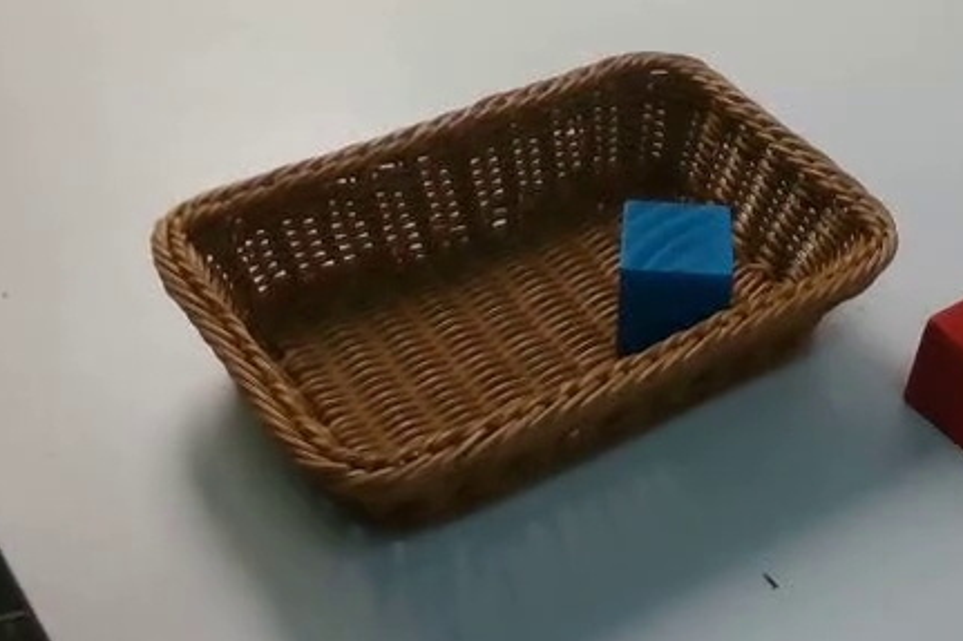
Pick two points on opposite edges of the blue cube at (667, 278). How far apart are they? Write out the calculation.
Actual span ≈ 4.9 cm
Edges: (619, 277), (731, 280)
Span in pixels = sqrt((731 - 619)^2 + (280 - 277)^2) = 112 px
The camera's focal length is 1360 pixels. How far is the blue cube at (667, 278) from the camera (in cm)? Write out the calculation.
Distance from the camera = focal length * actual span / span in pixels = 1360 * 4.9 / 112 = 59.5 cm
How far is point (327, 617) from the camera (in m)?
0.532
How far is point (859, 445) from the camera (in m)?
0.617
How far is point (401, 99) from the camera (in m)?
0.783
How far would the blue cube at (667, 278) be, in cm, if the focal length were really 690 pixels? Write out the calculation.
Distance from the camera = focal length * actual span / span in pixels = 690 * 4.9 / 112 = 30.2 cm
